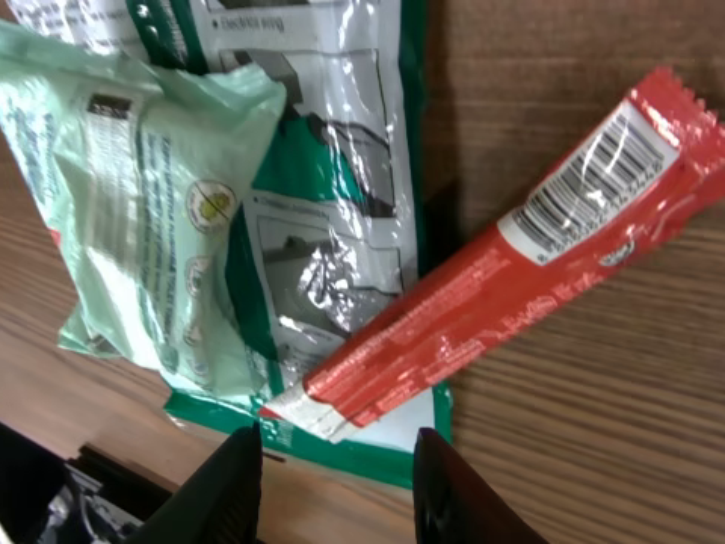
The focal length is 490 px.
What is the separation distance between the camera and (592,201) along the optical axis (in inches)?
3.77

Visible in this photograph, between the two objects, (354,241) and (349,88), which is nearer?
(349,88)

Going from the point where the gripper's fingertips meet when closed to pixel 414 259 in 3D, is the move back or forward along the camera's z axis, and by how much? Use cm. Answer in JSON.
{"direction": "forward", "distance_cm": 3.3}

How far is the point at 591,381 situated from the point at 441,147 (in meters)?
0.077

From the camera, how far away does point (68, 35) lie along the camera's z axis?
0.136 metres

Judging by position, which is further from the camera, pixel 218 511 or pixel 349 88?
pixel 349 88

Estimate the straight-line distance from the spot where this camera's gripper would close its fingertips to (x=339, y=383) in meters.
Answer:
0.052

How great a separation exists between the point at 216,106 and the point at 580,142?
0.245ft

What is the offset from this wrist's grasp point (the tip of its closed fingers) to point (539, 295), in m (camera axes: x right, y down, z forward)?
(0.045, -0.029, 0.018)

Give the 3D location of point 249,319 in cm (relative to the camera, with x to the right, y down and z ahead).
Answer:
(-4.1, 1.7, 17.7)

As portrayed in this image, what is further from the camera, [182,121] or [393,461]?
[393,461]

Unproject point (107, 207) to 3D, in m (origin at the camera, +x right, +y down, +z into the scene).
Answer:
(-0.060, -0.015, 0.112)

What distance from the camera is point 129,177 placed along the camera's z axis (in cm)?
10.9

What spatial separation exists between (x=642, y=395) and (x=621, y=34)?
0.091m

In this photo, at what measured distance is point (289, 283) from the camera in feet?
0.511

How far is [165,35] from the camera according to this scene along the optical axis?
12.4cm

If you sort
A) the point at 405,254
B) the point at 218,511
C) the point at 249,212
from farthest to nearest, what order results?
the point at 249,212 > the point at 405,254 > the point at 218,511

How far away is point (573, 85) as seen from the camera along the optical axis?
101 mm

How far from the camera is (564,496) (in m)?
0.169

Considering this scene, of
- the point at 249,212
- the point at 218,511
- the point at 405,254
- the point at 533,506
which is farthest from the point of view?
the point at 533,506

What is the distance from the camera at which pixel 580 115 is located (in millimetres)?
104

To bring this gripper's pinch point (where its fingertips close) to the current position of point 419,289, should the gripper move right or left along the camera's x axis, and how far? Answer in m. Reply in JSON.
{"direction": "right", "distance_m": 0.019}

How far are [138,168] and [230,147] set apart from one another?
0.023 m

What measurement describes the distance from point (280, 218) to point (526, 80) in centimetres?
7.5

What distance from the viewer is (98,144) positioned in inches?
4.17

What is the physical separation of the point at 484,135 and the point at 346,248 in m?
0.046

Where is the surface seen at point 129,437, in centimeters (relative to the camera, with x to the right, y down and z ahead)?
(-16.8, 11.9, 34.1)
